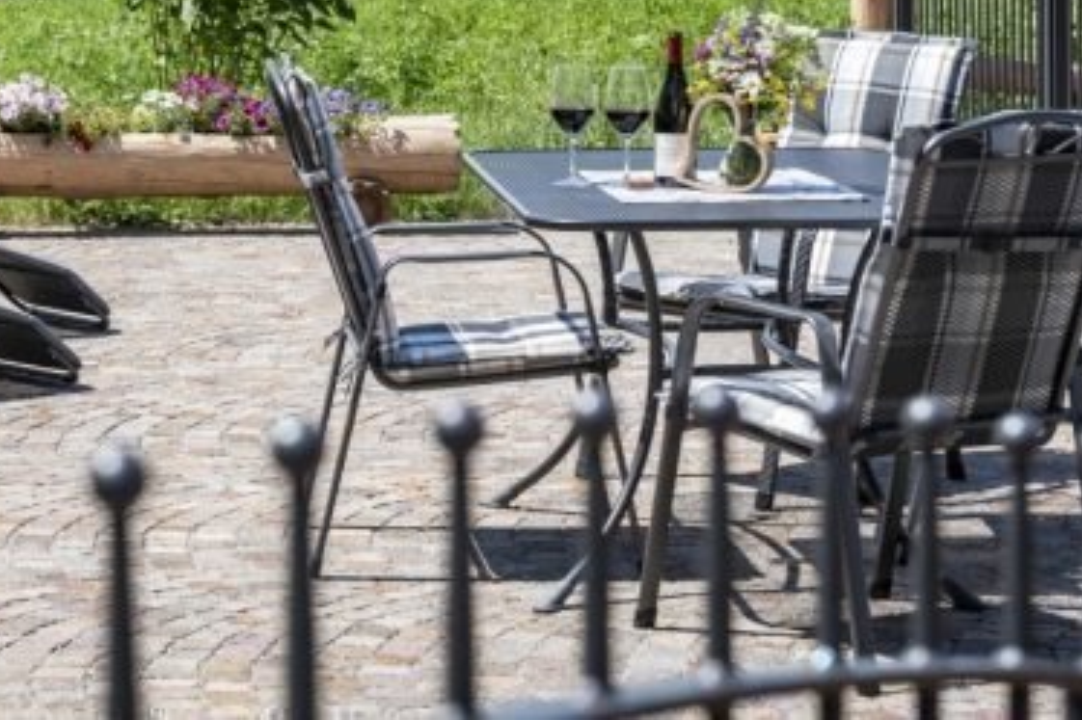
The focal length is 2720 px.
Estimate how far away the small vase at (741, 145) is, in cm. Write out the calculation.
Edge pixels: (727, 93), (727, 192)
Physical size ~ 24.2 cm
Size in the image = 192 - 93 = 99 px
Distance from the camera = focal length * physical size / size in the image = 2720 * 24.2 / 99 = 664.9 cm
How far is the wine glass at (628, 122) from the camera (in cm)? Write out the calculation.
Edge pixels: (648, 71), (623, 172)
Physical size ~ 26.0 cm
Size in the image = sqrt((648 - 623)**2 + (172 - 71)**2) = 104 px
Distance from the camera = focal length * physical size / size in the image = 2720 * 26.0 / 104 = 680.0 cm
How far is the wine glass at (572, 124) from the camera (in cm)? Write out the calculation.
Edge pixels: (576, 65), (569, 176)
Physical size ~ 28.0 cm
Size in the image = sqrt((576 - 569)**2 + (176 - 65)**2) = 111 px
Distance from the camera = focal length * physical size / size in the image = 2720 * 28.0 / 111 = 686.1 cm
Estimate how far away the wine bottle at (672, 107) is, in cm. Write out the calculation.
Edge pixels: (672, 31), (672, 183)
Physical size ~ 38.1 cm
Size in the image = 183 - 31 = 152 px
Distance from the camera = focal length * physical size / size in the image = 2720 * 38.1 / 152 = 681.8 cm
